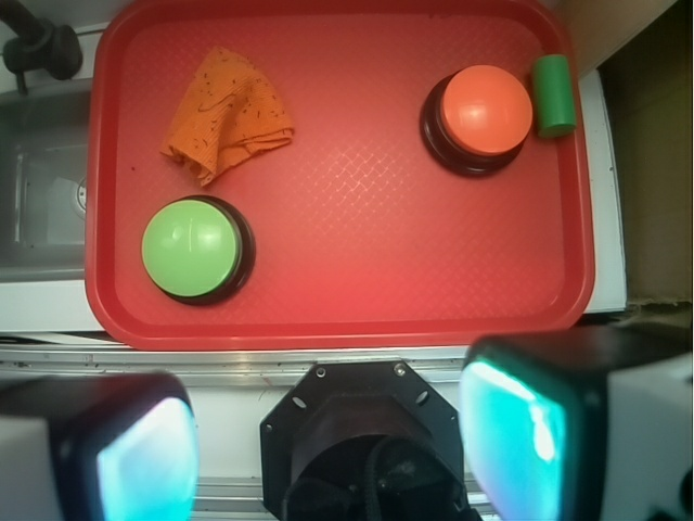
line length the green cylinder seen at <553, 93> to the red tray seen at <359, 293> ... 9 in
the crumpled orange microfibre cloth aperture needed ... 4 in
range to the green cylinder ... 11 in
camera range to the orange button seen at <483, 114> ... 11 in
